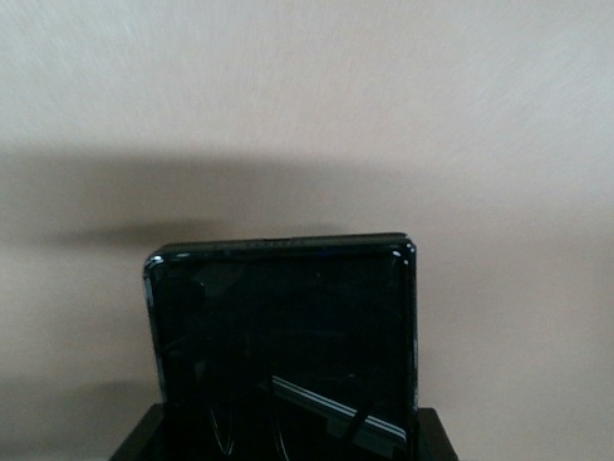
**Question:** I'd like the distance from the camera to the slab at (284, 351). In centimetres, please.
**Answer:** 13.1 cm

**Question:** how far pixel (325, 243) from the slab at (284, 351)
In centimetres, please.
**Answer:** 3.2 cm

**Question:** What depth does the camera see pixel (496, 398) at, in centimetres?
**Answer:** 22.3 cm

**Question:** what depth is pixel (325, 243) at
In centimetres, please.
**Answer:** 12.6 cm

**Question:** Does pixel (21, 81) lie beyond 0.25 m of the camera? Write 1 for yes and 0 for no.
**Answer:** 0

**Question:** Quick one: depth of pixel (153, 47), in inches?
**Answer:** 5.7 in

